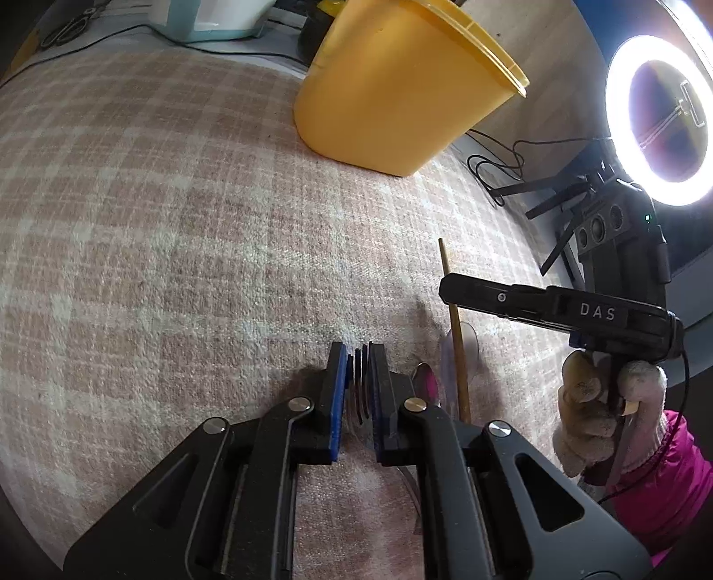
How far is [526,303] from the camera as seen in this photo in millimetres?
127

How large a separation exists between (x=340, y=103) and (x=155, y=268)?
144 mm

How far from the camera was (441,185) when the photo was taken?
27.6 centimetres

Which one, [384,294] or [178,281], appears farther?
[384,294]

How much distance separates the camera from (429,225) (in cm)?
22.8

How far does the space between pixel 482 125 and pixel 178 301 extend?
586 millimetres

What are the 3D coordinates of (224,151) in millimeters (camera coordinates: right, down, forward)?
(-85, -83, 146)

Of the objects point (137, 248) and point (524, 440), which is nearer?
point (524, 440)

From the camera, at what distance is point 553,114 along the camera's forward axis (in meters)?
0.414

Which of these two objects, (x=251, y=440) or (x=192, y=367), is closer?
(x=251, y=440)

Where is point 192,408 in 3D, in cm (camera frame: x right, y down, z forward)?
(-6.7, 5.1, 8.8)

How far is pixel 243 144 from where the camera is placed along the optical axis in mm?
156

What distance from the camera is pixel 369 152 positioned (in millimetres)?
192

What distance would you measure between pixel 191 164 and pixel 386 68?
12.6 centimetres

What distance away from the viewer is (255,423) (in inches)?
2.94

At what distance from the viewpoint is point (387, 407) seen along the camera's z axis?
0.079 m

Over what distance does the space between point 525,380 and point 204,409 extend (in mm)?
265

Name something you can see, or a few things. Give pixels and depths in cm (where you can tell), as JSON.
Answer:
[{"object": "checked cloth", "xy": [178, 250], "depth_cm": 11.0}, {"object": "yellow bin", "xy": [397, 85], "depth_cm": 13.3}, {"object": "fork", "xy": [362, 388]}]
